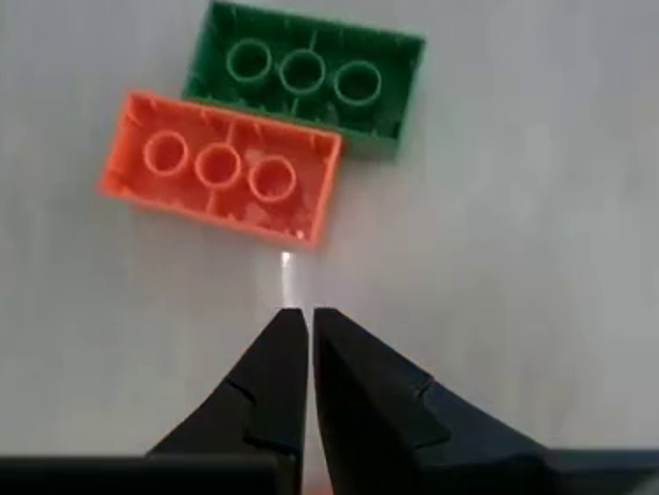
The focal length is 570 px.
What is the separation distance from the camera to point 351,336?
3.74 inches

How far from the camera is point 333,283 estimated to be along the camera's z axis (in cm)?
17.6

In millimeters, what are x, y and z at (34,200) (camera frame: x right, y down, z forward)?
(-100, -16, 183)

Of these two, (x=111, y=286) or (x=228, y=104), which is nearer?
(x=228, y=104)

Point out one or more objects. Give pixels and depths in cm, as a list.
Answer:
- red block [218,167]: 16.2 cm

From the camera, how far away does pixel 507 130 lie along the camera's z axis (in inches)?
7.07

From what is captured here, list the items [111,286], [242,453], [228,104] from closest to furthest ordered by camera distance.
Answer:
1. [242,453]
2. [228,104]
3. [111,286]

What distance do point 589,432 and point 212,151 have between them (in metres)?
0.131

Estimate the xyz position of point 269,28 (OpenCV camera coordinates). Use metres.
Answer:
(-0.018, -0.064, 0.165)

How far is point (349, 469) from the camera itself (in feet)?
0.283

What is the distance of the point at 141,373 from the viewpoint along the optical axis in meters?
0.175

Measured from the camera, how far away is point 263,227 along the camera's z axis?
15.7 cm

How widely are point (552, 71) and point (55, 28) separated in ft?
0.542

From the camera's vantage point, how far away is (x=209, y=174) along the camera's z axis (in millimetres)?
160

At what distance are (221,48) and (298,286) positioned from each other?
0.075 metres

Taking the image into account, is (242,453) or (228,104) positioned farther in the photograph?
(228,104)

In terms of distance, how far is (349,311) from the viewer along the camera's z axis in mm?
175

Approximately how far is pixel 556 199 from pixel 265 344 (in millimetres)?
120
